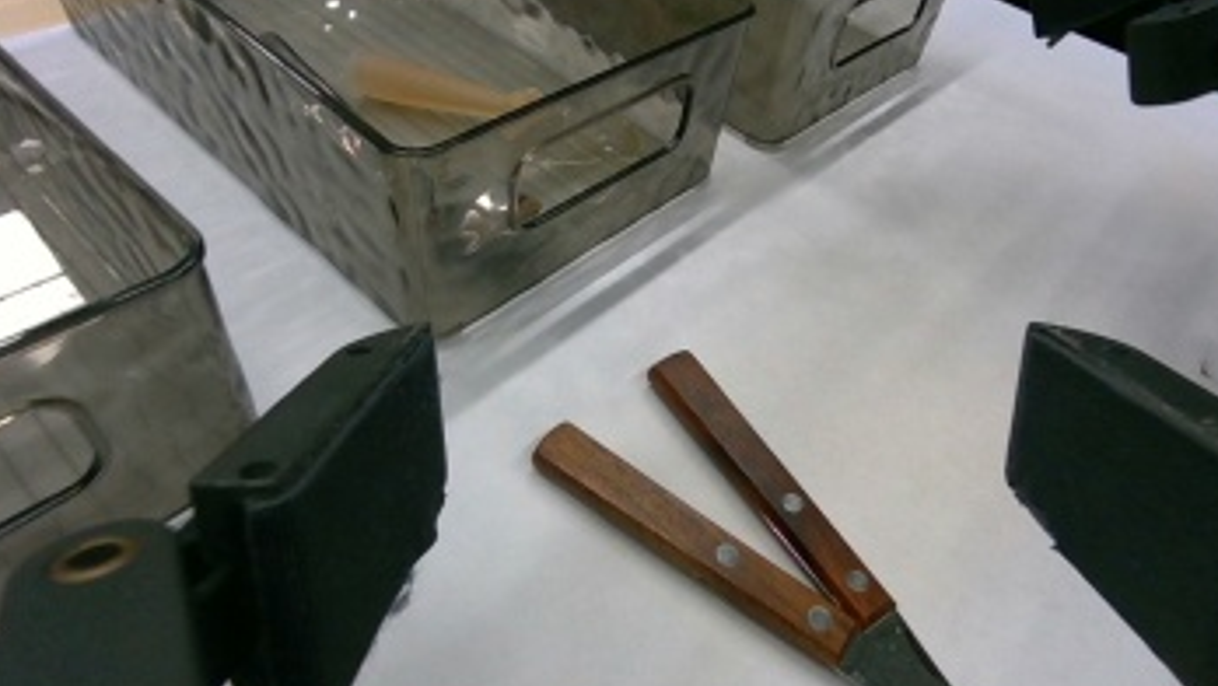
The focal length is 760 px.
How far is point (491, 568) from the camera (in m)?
0.199
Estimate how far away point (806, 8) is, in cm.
29.8
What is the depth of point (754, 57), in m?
0.325
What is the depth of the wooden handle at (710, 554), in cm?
20.0
